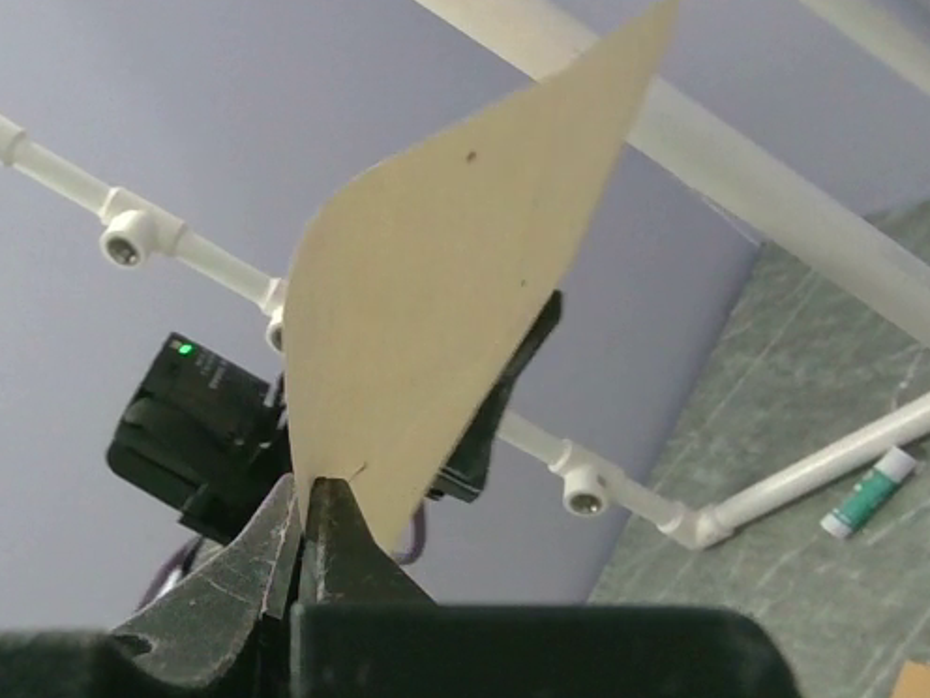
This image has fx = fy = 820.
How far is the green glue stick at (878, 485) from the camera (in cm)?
60.2
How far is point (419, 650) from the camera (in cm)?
3.3
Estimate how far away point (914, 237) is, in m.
0.741
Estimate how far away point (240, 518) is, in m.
0.381
